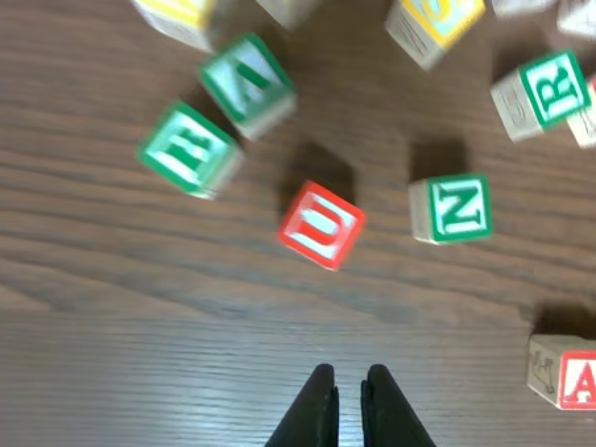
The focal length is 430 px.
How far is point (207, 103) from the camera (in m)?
0.209
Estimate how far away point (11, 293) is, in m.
0.202
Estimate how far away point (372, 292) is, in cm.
22.4
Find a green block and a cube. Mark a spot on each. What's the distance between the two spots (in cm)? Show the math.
Green block: at (550, 77), depth ≈ 19.8 cm
Cube: at (190, 152), depth ≈ 18.1 cm
Offset across the image ≈ 16.5 cm
Depth offset = 19.8 - 18.1 = 1.7 cm
Distance = sqrt(offset across the image^2 + depth offset^2) = sqrt(16.5^2 + 1.7^2) = 16.6 cm
